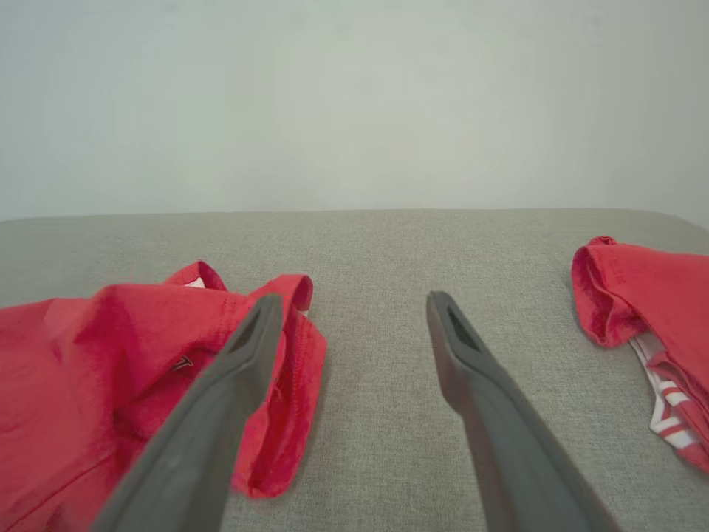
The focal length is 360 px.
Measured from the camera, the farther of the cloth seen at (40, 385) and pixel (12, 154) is pixel (12, 154).
